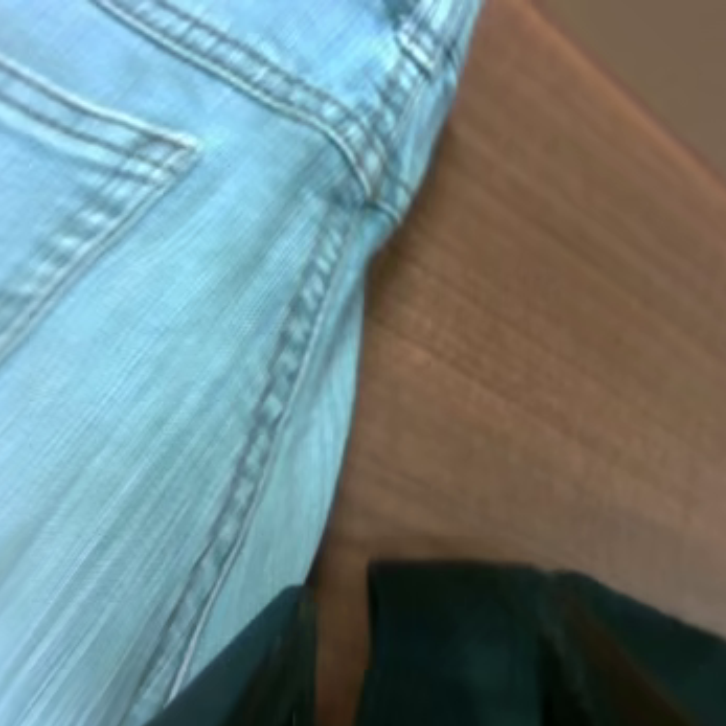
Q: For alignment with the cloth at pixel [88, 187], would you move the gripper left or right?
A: My answer: left.
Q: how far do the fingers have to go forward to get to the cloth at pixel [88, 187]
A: 7.7 cm in the pointing direction.
